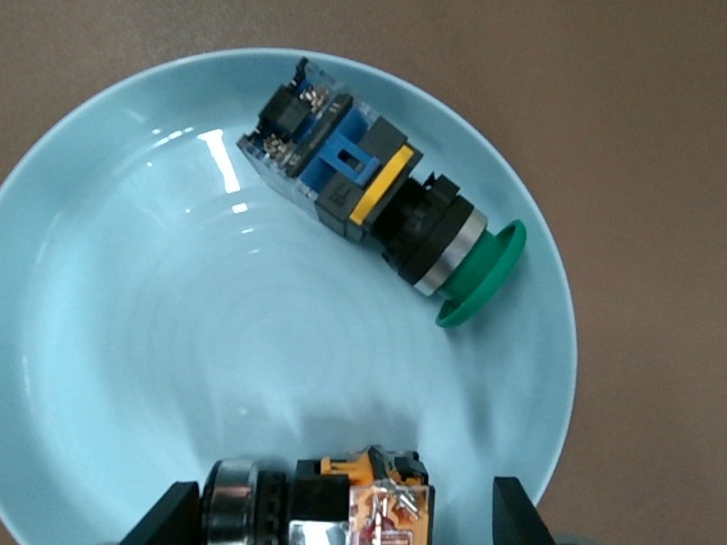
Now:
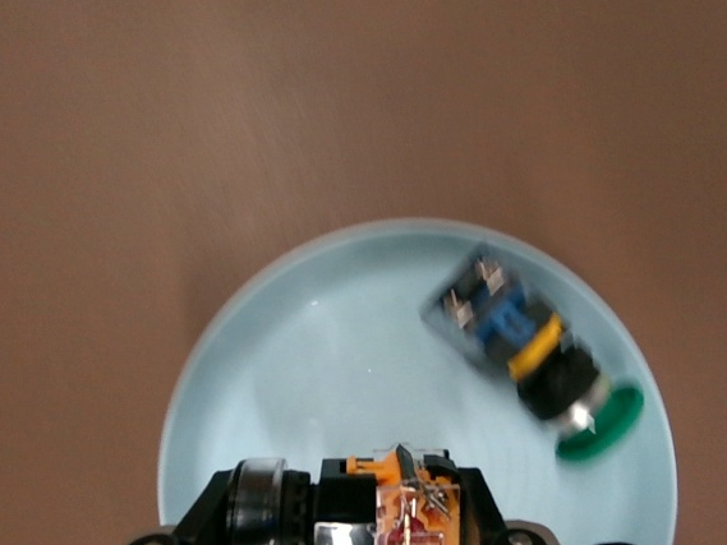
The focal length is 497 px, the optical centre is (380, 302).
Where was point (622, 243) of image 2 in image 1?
[503, 57]
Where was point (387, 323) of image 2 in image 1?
[222, 192]
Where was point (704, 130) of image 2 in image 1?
out of view
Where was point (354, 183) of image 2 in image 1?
[154, 14]
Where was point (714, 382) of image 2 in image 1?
[621, 215]
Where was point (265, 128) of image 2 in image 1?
out of view
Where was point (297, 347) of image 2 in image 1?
[114, 237]
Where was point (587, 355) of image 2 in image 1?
[451, 184]
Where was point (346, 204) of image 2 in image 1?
[149, 45]
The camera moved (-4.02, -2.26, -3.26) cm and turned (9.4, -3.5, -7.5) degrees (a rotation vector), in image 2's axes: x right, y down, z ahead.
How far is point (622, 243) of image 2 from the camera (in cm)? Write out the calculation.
In image 1: (503, 57)
Lens distortion: small
With the camera's turn undone = (503, 57) rotated by (-9.4, 3.5, 7.5) degrees = (552, 167)
Disparity in y = 167 - 243 = -76 px
Pixels from centre = 167 - 302 = -135 px
Depth = (focal length * move down - pixels from centre * move ahead) / disparity = (497 * (-2.26) - (-135) * (-3.26)) / (-76) = (-1123.22 - 440.1) / (-76) = -1563.32 / (-76) = 20.6 cm
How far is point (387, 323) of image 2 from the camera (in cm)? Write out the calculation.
In image 1: (222, 192)
Lens distortion: small
With the camera's turn undone = (222, 192) rotated by (-9.4, 3.5, 7.5) degrees = (268, 259)
Disparity in x = 268 - 387 = -119 px
Pixels from centre = 268 - 380 = -112 px
Depth = (focal length * move right - pixels from centre * move ahead) / disparity = (497 * (-4.02) - (-112) * (-3.26)) / (-119) = (-1997.94 - 365.12) / (-119) = -2363.06 / (-119) = 19.9 cm
